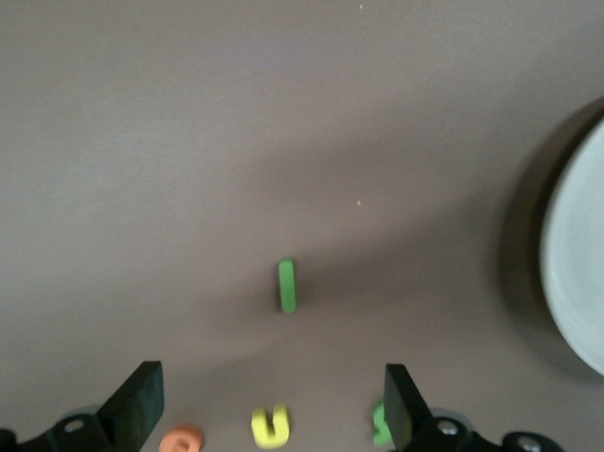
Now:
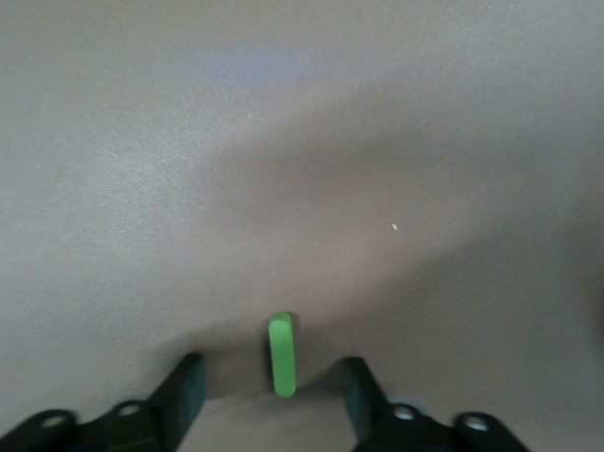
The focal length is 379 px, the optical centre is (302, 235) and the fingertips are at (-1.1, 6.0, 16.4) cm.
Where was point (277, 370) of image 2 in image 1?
[284, 295]
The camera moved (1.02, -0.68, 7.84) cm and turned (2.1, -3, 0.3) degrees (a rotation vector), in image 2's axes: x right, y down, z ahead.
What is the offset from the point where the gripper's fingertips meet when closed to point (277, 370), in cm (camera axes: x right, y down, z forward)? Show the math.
Same point in image 1: (284, 295)
Lens distortion: small
Corrected for the turn = (284, 295) rotated by (-2.1, 3, -0.3) degrees = (304, 309)
Parallax in y = 309 - 370 = -61 px
Pixels from centre = 309 - 235 = 74 px
Depth = (focal length · move down - pixels from centre · move ahead) / parallax = (379 · (-0.68) - 74 · 7.84) / (-61) = (-257.72 - 580.16) / (-61) = -837.88 / (-61) = 13.7 cm
Right of the camera = (x - centre x) · depth / focal length = (277 - 302) · 13.7 / 379 = -0.9 cm
Down from the camera = (y - centre y) · depth / focal length = (370 - 235) · 13.7 / 379 = 4.9 cm
Offset = (right, down, depth) - fingertips = (-0.9, 4.9, 13.7) - (-1.1, 6.0, 16.4) = (0.2, -1.1, -2.7) cm
Would the fingertips close on that exact spot? maybe
